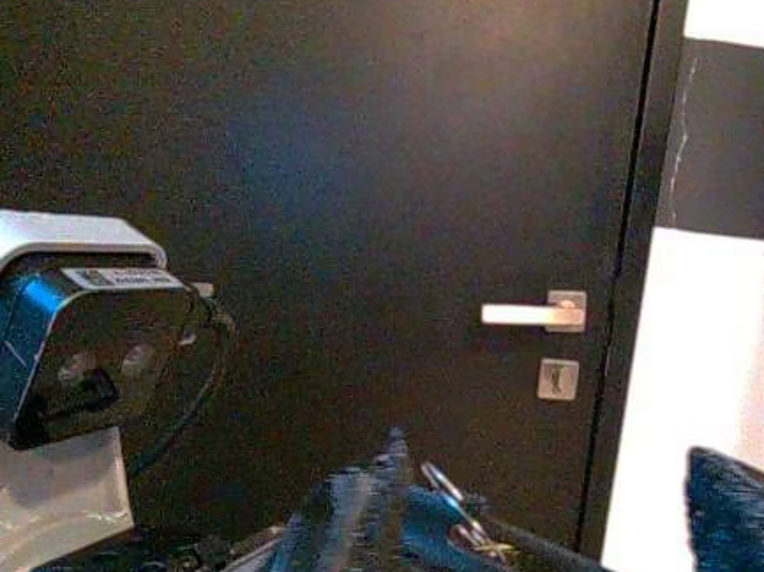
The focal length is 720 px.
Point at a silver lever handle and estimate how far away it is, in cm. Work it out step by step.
Position in the image: (563, 316)
Edges: (482, 312), (584, 312)
Span in the image = 584 - 482 = 102 px
Actual span ~ 12.8 cm
Distance = focal length * actual span / span in the image = 720 * 12.8 / 102 = 90.4 cm
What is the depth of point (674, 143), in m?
0.87
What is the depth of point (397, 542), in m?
0.09
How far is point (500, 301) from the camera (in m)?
0.88
